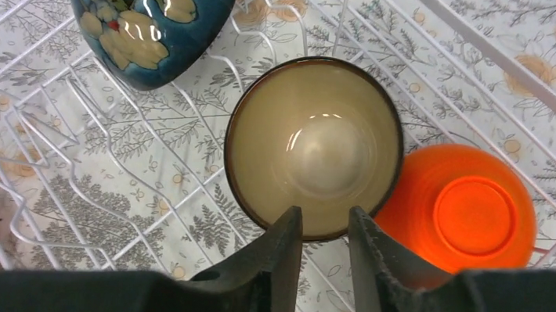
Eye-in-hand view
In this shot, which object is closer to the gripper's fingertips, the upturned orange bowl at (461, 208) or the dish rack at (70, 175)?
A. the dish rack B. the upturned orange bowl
B. the upturned orange bowl
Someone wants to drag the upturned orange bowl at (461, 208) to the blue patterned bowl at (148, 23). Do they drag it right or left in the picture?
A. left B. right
A. left
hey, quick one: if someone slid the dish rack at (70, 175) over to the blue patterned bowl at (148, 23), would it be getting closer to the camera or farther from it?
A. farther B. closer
B. closer
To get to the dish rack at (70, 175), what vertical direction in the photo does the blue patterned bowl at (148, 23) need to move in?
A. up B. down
B. down
